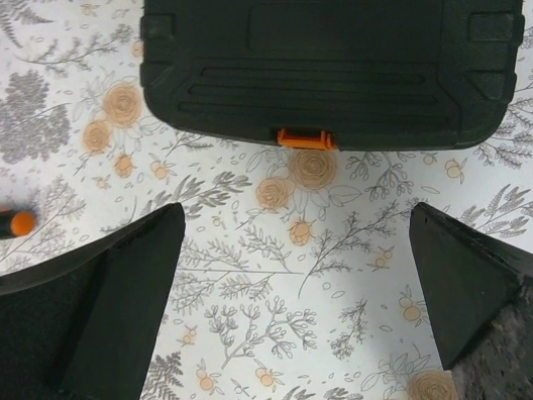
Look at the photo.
With fingertips that can travel 2 inches in a straight line, would the gripper manage to reach the orange latch?
A. No
B. Yes
A.
what side of the gripper is the case at 361,33 on, horizontally speaking, in this image?
A. left
B. right
B.
Given the case at 361,33, is the orange latch down or up from it in the picture?
A. up
B. down
B.
